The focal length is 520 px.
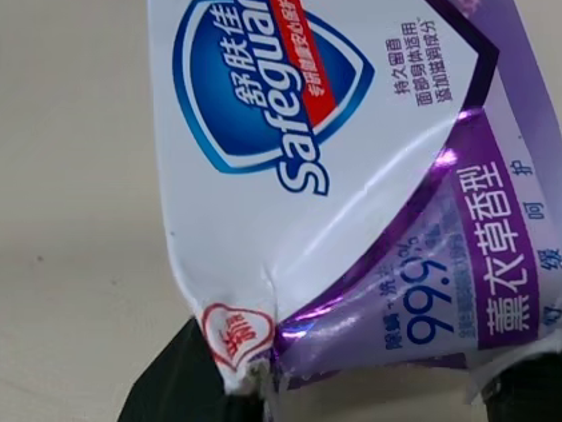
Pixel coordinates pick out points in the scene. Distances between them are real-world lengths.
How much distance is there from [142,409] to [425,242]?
0.042 meters

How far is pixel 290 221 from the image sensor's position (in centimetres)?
7.7

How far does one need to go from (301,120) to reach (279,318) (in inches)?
1.30

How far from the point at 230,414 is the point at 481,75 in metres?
0.064

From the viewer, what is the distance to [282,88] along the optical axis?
0.282 ft

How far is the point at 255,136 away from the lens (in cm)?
8.3

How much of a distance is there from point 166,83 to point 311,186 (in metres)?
0.030

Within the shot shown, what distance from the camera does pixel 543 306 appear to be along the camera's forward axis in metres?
0.064

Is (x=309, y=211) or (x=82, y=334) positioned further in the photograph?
(x=82, y=334)

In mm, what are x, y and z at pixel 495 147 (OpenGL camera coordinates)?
(31, 9, -74)

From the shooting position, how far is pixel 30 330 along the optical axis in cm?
10.9

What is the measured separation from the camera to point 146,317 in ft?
0.351

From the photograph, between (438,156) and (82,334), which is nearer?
(438,156)

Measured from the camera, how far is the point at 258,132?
8.3 cm

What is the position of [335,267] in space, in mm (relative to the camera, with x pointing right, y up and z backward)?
(7, -8, -70)

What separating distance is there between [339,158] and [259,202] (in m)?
0.014

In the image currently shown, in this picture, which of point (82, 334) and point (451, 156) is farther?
point (82, 334)

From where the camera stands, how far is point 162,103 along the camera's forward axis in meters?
0.086

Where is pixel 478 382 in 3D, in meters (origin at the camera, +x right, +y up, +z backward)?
(0.029, -0.025, -0.072)

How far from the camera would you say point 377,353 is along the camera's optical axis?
67 millimetres

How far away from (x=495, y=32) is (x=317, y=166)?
41mm
